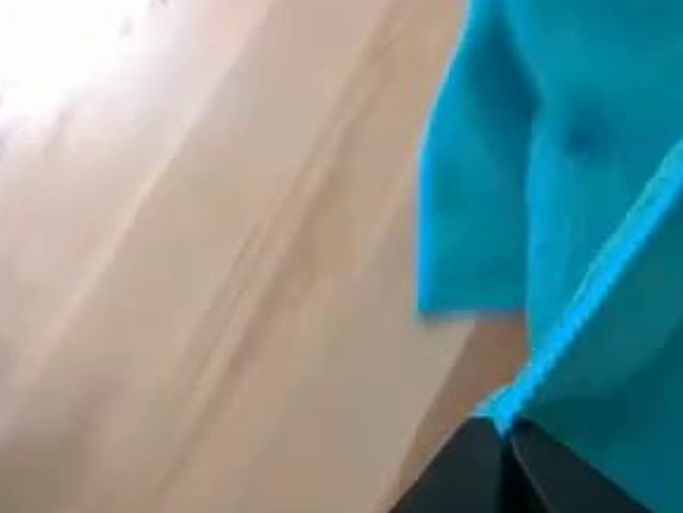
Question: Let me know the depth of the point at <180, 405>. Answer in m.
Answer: 0.266 m

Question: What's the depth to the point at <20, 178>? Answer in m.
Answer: 0.322 m

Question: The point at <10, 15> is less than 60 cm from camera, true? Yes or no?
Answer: Yes

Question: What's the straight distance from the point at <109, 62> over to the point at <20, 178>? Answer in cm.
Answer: 5.8 cm

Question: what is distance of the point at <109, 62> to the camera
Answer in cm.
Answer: 32.8 cm

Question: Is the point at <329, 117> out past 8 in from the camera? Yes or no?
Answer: Yes

